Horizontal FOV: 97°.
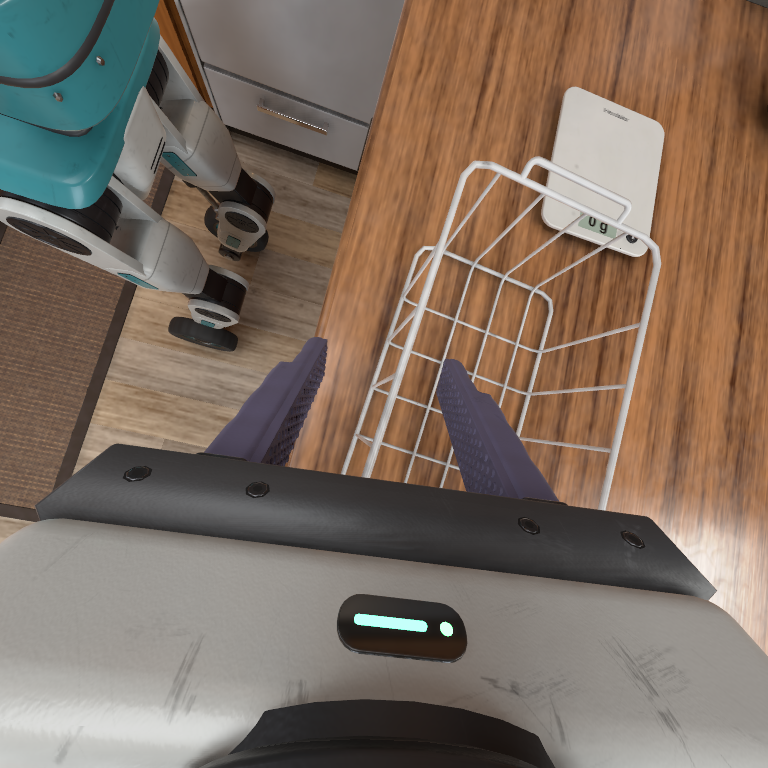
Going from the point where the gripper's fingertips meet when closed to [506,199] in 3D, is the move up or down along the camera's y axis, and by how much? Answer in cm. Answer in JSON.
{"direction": "up", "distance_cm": 24.6}

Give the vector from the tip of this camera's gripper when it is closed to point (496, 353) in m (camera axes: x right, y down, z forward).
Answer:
(0.149, -0.030, 0.239)

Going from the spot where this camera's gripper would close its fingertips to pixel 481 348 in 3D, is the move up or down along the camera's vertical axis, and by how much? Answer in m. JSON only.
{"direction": "up", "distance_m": 0.035}

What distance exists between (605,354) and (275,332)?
3.611ft

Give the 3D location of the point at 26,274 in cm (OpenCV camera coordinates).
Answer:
(-122.4, -37.5, 115.4)

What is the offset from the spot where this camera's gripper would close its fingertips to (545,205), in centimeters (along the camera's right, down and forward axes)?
(22.0, -23.2, 25.0)

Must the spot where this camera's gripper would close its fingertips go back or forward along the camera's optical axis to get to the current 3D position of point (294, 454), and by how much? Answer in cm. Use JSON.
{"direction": "forward", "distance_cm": 18.4}

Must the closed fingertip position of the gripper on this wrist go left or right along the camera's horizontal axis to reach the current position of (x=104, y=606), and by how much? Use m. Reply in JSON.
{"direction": "left", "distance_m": 0.037}

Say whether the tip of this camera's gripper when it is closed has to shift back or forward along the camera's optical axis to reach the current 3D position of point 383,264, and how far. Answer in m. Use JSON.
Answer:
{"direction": "forward", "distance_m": 0.222}

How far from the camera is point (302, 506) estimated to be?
68 mm

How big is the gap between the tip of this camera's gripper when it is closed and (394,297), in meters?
0.242

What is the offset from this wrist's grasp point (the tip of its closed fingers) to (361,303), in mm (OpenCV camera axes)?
(-28, -90, 212)

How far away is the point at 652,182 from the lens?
0.492 m

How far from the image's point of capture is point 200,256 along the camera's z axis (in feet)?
2.372

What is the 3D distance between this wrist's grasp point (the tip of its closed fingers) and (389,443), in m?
0.220

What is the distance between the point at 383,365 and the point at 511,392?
175 millimetres

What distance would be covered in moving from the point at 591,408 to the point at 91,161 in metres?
0.755

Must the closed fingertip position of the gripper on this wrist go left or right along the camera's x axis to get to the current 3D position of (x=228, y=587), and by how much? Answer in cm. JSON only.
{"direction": "left", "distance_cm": 2.3}

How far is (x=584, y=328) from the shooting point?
47.3 centimetres

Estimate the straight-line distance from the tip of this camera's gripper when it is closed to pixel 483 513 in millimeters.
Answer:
141
